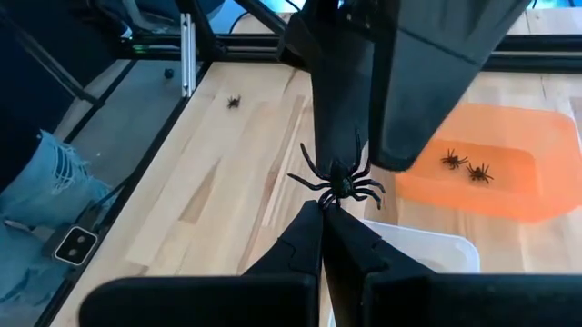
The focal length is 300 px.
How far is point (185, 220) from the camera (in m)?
0.42
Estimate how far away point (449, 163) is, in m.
0.41
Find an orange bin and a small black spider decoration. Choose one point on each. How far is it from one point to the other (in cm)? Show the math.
Orange bin: at (520, 140), depth: about 39.0 cm
Small black spider decoration: at (451, 160), depth: about 40.7 cm
Offset in the image plane: about 8.8 cm
Depth offset = 40.7 - 39.0 = 1.7 cm
Straight-line distance = sqrt(offset in the image plane^2 + depth offset^2) = sqrt(8.8^2 + 1.7^2) = 9.0 cm
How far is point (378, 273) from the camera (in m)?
0.06
